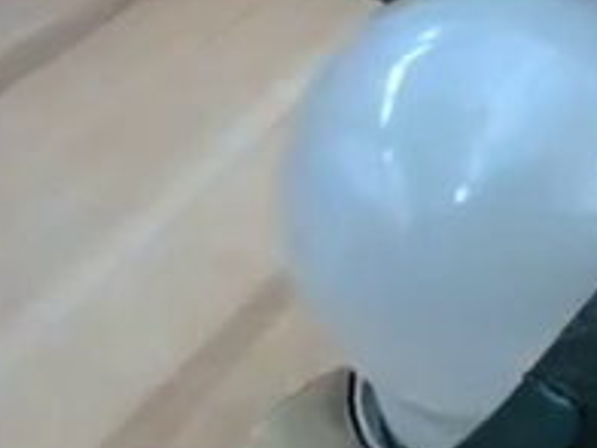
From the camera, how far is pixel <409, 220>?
Approximately 4.7 inches.
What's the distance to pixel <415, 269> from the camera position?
Roughly 4.7 inches.
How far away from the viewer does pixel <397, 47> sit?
Looks like 4.9 inches.
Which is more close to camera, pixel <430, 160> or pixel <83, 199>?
That's pixel <430, 160>.
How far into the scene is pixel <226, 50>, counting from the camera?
12.8 inches from the camera.
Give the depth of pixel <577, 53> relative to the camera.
Maybe 4.7 inches.
